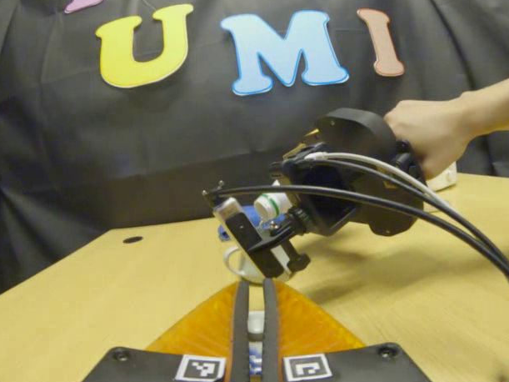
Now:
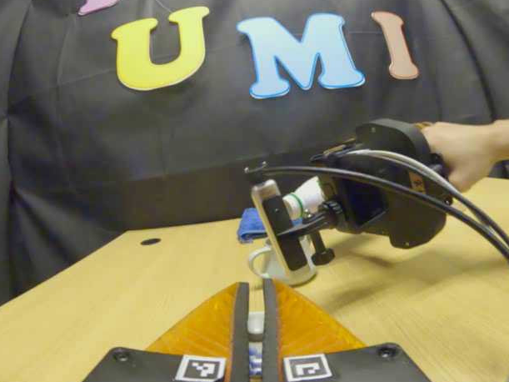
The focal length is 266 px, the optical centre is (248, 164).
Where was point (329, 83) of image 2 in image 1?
[312, 80]
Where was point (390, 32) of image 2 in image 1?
[375, 30]
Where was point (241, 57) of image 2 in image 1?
[224, 54]
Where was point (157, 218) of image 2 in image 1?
[139, 216]
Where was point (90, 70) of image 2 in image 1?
[74, 68]
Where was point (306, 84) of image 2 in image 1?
[288, 81]
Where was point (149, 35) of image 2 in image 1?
[133, 33]
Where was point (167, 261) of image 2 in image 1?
[149, 259]
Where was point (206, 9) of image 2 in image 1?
[190, 7]
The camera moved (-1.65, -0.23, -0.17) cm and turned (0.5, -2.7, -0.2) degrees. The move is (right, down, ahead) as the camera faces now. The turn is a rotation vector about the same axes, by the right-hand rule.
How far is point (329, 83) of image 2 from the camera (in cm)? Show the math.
In image 1: (312, 80)
Lens distortion: too large to triangulate
Depth ≈ 77.9 cm
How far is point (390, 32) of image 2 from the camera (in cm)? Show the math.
In image 1: (375, 30)
Lens distortion: too large to triangulate
Depth ≈ 78.2 cm
